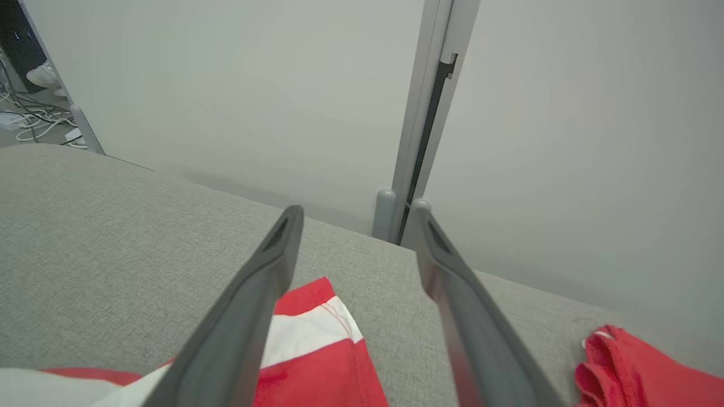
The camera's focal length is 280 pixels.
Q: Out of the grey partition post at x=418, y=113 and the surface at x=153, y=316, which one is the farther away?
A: The grey partition post at x=418, y=113 is the farther one.
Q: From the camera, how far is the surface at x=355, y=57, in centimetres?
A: Roughly 44.1cm.
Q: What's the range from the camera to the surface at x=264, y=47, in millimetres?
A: I'd say 485mm.
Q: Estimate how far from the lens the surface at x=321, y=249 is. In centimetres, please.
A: I'd estimate 28.5cm.
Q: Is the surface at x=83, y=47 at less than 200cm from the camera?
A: Yes
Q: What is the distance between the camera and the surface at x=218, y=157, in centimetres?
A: Approximately 69.7cm.
